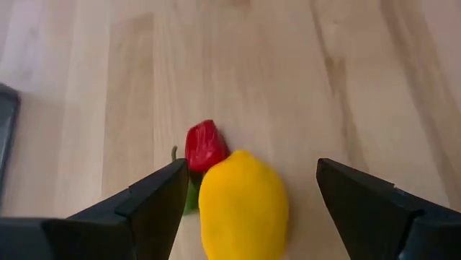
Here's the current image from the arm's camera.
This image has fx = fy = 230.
measured depth of the red pepper: 15 cm.
camera-to-yellow lemon distance: 12 cm.
hand lateral shift for the red pepper: Left: 3 cm.
